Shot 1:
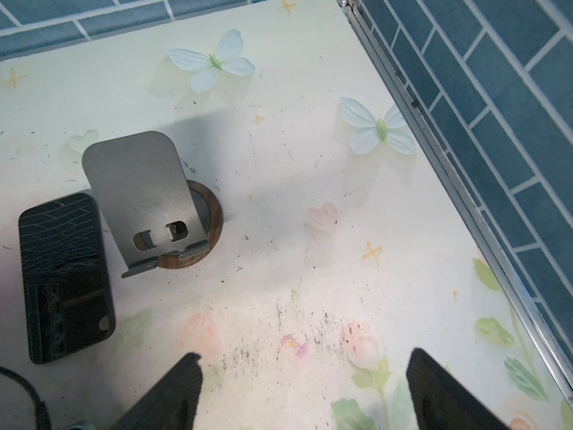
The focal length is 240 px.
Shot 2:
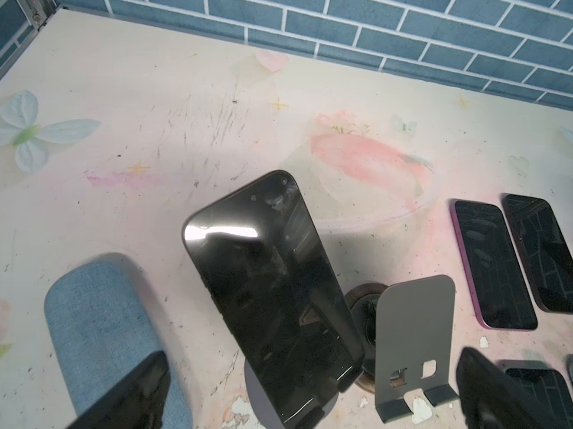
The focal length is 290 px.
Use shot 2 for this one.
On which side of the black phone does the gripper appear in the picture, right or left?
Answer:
left
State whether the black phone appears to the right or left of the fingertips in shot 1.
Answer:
left
